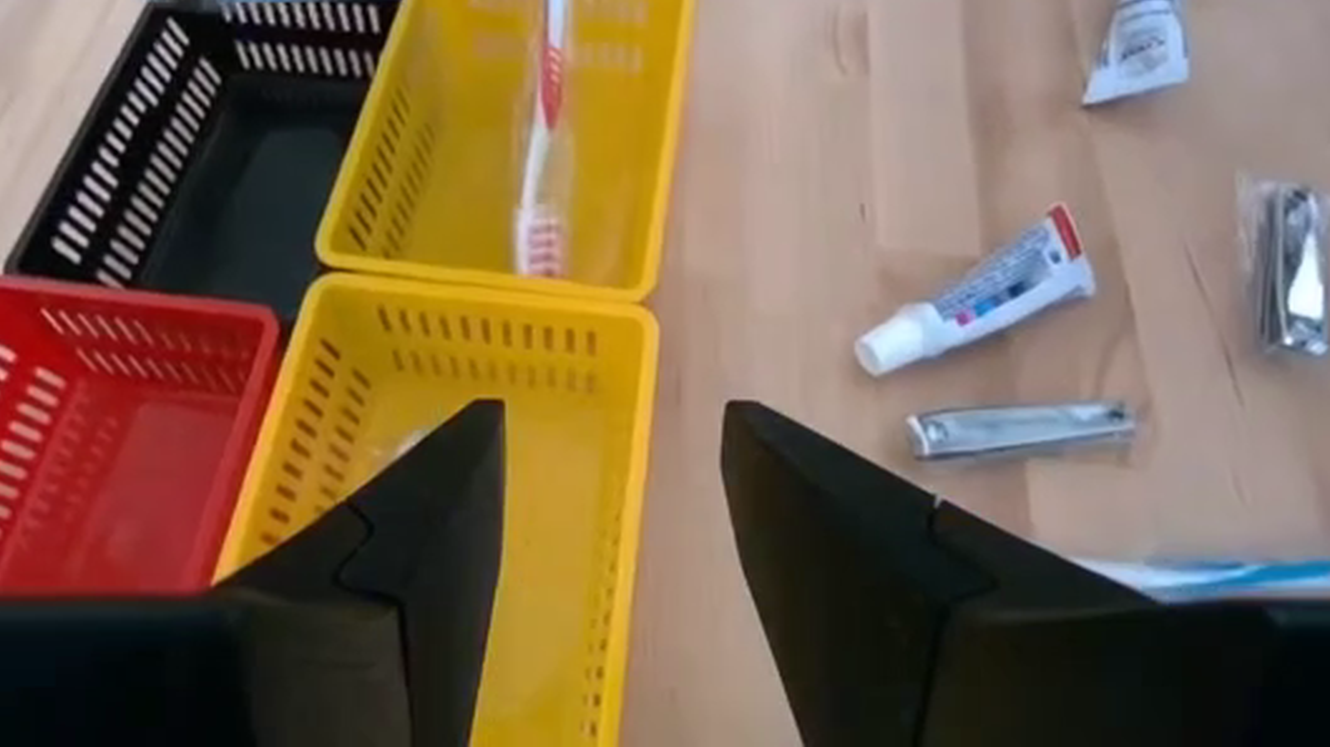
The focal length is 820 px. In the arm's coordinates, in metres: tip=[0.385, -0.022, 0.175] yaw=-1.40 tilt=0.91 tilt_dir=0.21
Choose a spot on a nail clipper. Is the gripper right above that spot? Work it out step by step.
Nail clipper: pixel (1016, 426)
Going straight down, the gripper lands at: (611, 623)
Offset right in the picture ≈ 0.141 m
Offset up in the picture ≈ 0.068 m
Picture right, in the arm's axes = (cos(yaw), sin(yaw)) = (cos(-1.40), sin(-1.40)) = (0.170, -0.985)
Picture up, in the arm's axes = (-sin(yaw), cos(yaw)) = (0.985, 0.170)
Move = offset right × picture right + offset up × picture up = 0.141 × (0.170, -0.985) + 0.068 × (0.985, 0.170) = (0.091, -0.127) m
Goal = tip + move = (0.385, -0.022) + (0.091, -0.127) = (0.476, -0.149) m
Length of the move = √(0.091² + (-0.127)²) = 0.156 m
Lined up (within 0.02 m)? 0.156 ≥ 0.02, so no
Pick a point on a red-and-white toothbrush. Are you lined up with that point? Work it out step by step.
Red-and-white toothbrush: pixel (544, 81)
Going straight down, the gripper lands at: (611, 623)
Offset right in the picture ≈ -0.017 m
Offset up in the picture ≈ 0.190 m
Picture right, in the arm's axes = (cos(yaw), sin(yaw)) = (cos(-1.40), sin(-1.40)) = (0.170, -0.985)
Picture up, in the arm's axes = (-sin(yaw), cos(yaw)) = (0.985, 0.170)
Move = offset right × picture right + offset up × picture up = -0.017 × (0.170, -0.985) + 0.190 × (0.985, 0.170) = (0.184, 0.049) m
Goal = tip + move = (0.385, -0.022) + (0.184, 0.049) = (0.569, 0.027) m
Length of the move = √(0.184² + 0.049²) = 0.190 m
Lined up (within 0.02 m)? 0.190 ≥ 0.02, so no
